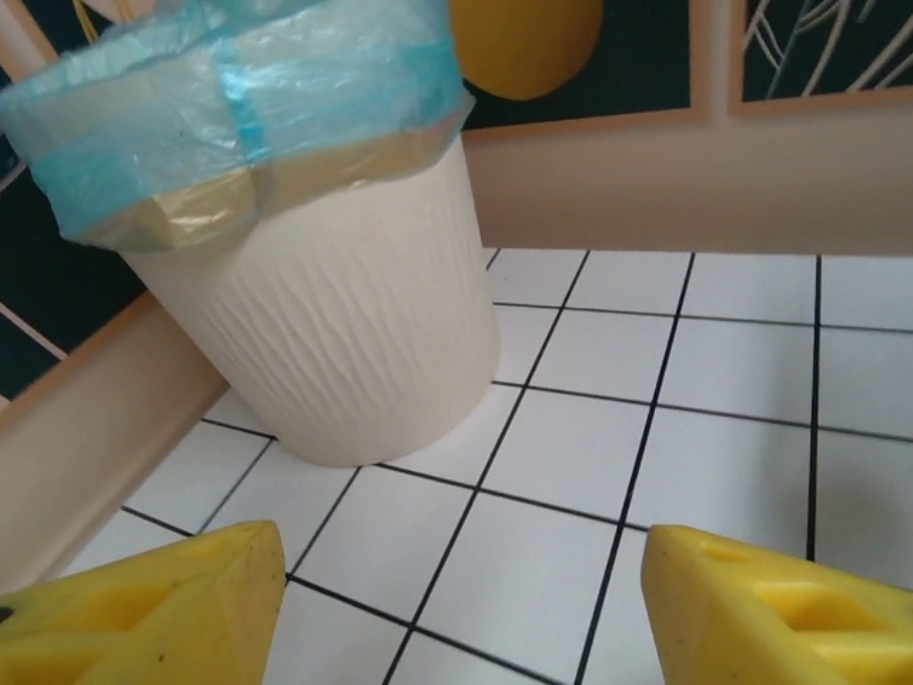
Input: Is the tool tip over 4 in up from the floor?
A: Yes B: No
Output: A
